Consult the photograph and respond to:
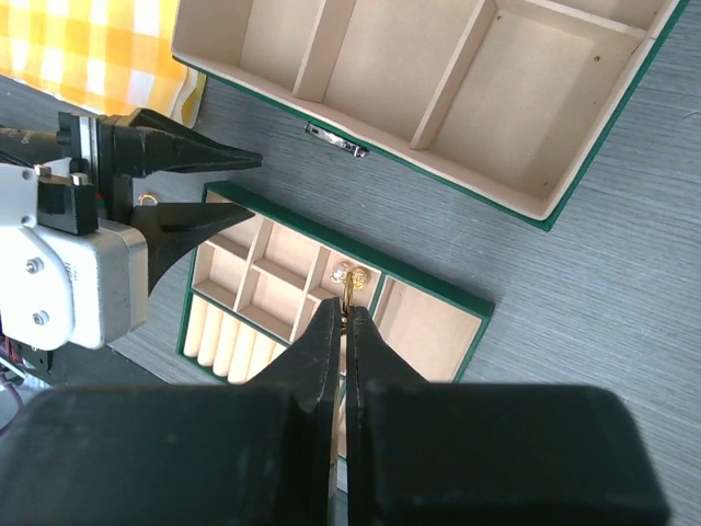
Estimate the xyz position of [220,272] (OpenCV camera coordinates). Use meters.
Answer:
(-0.105, 0.008, 0.343)

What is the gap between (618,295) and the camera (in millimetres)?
232

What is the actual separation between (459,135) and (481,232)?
0.058 m

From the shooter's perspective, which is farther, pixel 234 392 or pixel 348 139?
pixel 348 139

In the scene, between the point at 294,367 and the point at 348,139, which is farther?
the point at 348,139

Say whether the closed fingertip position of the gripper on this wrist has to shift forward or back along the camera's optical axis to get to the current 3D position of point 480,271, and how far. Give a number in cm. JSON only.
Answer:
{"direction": "forward", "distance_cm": 11.1}

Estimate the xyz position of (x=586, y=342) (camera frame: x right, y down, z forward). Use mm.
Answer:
(135, 46, 245)

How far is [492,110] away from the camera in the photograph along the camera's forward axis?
23.2cm

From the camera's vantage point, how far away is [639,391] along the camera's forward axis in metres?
0.239

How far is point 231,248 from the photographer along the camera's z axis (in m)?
0.323

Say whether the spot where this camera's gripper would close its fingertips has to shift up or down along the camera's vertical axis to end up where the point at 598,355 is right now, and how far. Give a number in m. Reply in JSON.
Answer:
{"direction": "down", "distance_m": 0.035}

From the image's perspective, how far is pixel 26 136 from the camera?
0.665 feet

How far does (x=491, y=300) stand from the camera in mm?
262

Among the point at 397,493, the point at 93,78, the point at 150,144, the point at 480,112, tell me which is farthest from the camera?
the point at 93,78

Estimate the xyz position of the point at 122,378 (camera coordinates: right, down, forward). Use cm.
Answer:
(-24.0, 12.1, 44.3)

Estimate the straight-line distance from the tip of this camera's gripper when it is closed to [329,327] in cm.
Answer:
3.4

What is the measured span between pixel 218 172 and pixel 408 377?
0.929ft

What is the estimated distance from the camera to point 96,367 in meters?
0.457

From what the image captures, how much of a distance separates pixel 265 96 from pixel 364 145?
62mm

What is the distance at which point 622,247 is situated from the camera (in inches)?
8.87

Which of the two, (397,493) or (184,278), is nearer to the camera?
(397,493)

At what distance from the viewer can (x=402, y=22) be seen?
240 millimetres

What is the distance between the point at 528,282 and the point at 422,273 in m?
0.063

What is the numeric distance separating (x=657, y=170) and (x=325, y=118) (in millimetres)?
167

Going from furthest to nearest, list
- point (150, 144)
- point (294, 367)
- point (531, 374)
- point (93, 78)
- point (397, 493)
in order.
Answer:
1. point (93, 78)
2. point (531, 374)
3. point (150, 144)
4. point (294, 367)
5. point (397, 493)

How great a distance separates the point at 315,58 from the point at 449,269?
0.147 meters

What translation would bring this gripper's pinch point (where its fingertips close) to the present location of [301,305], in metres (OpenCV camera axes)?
(-0.032, 0.011, 0.148)
